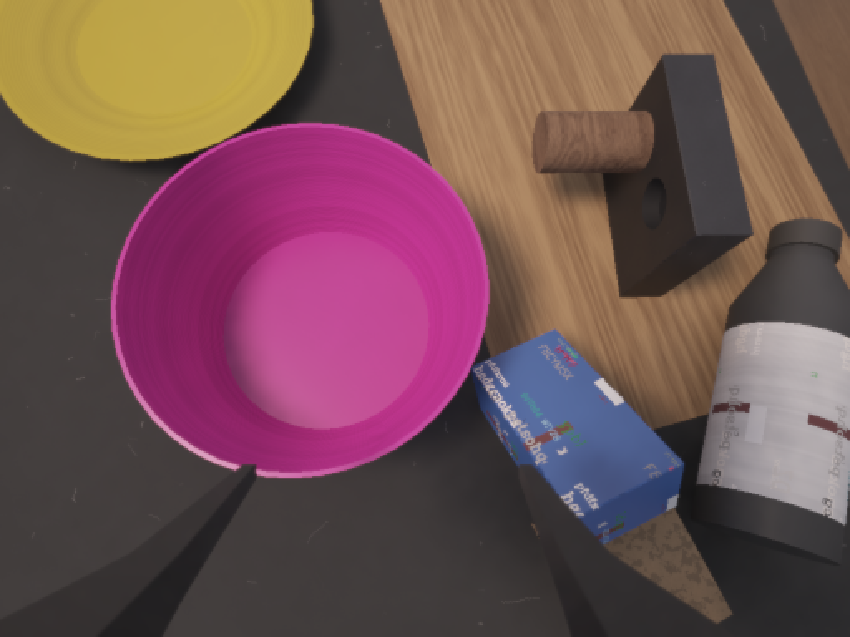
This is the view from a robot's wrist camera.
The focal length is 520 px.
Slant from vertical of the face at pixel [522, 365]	55°
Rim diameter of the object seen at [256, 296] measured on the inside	14.3 cm
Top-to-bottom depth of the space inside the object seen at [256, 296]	6.3 cm
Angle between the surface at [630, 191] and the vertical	0°
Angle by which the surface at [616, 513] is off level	55°
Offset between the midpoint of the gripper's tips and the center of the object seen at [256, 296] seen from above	7.9 cm
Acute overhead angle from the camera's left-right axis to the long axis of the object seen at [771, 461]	71°
